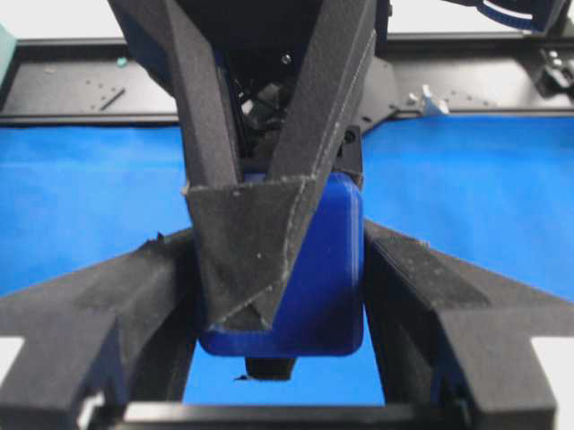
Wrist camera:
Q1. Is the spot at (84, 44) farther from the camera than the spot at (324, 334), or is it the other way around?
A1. the spot at (84, 44)

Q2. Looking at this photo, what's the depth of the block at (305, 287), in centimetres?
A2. around 12.4 cm

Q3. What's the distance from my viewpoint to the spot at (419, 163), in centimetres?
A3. around 57.0 cm

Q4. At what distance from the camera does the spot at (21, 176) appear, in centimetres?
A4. around 57.8 cm

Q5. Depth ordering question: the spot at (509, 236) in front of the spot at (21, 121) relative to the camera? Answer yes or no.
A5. yes

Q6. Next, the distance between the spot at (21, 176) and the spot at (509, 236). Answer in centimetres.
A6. around 47.5 cm

